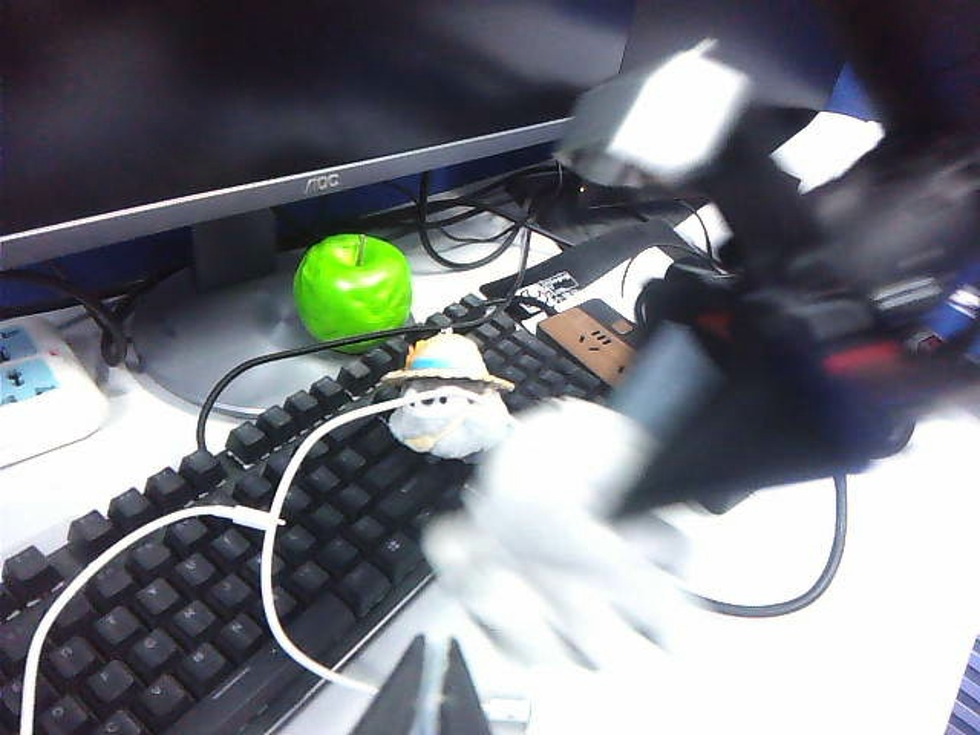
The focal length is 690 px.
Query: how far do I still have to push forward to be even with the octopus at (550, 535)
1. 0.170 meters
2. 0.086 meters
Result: 2.
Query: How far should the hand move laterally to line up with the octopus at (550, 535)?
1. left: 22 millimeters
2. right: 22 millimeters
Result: 2.
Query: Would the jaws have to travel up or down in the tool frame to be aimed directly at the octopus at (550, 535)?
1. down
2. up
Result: 1.
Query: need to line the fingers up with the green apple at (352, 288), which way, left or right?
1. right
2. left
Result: 2.
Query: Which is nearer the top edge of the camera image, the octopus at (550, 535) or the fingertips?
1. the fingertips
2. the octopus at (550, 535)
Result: 2.
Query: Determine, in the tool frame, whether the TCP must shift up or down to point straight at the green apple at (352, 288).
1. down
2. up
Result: 1.
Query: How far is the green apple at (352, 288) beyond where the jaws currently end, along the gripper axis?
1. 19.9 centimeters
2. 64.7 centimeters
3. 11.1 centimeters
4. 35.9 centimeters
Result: 4.
